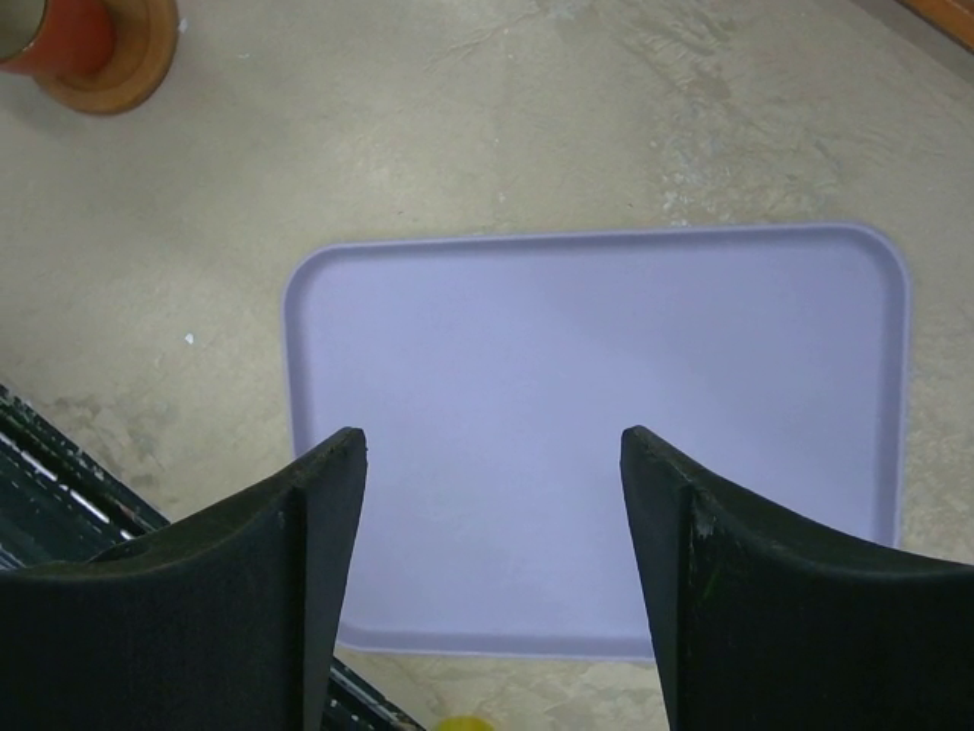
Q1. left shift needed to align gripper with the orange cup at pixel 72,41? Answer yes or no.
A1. Yes

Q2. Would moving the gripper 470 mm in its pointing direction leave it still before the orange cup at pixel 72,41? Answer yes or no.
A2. No

